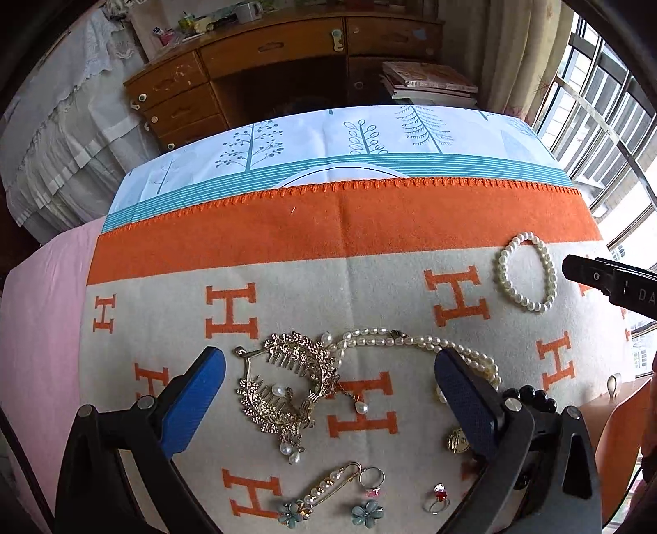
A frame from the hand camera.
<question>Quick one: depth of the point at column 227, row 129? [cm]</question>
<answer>I'd estimate 86 centimeters.</answer>
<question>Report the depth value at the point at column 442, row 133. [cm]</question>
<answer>24 centimeters, roughly.</answer>
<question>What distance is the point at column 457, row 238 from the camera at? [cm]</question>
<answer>19 centimeters or so.</answer>
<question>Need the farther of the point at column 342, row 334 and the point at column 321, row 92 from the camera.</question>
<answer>The point at column 321, row 92.</answer>
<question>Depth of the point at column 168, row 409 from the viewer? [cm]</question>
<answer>Close to 6 centimeters.</answer>
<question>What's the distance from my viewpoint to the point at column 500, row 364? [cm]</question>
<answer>It's 15 centimeters away.</answer>
